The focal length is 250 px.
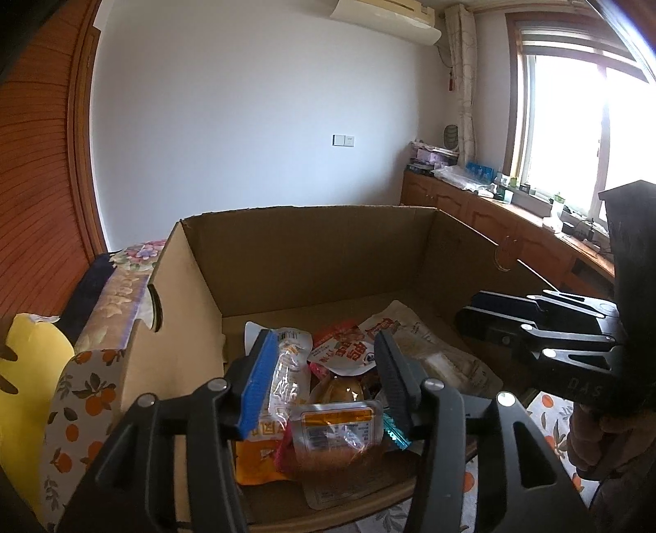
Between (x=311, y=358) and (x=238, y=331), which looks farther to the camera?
(x=238, y=331)

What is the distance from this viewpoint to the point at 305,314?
0.291 meters

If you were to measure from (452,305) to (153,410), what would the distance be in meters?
0.309

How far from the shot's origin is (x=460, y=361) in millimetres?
212

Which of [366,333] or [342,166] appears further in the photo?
[342,166]

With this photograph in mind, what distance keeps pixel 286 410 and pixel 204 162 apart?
5.758 ft

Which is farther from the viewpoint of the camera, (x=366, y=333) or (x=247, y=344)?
(x=366, y=333)

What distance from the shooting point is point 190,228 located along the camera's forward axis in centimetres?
21.0

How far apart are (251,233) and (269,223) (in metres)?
0.020

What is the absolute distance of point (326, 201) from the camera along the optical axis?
1.934 meters

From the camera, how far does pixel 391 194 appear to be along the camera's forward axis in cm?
207.5

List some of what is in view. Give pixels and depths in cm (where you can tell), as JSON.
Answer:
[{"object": "white wall", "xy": [245, 123], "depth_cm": 142.8}, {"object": "cardboard box", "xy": [286, 263], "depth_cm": 26.4}, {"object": "window", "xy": [574, 123]}]

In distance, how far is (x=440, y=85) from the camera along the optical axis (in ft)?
5.290

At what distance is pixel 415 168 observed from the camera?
186.5 centimetres

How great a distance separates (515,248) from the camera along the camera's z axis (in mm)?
1104

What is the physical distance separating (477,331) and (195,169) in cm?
182.9

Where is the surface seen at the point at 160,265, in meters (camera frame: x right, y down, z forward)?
(-0.108, -0.004, 0.139)

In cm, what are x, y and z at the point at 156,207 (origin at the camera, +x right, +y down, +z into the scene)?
(-123.5, -47.2, 149.1)
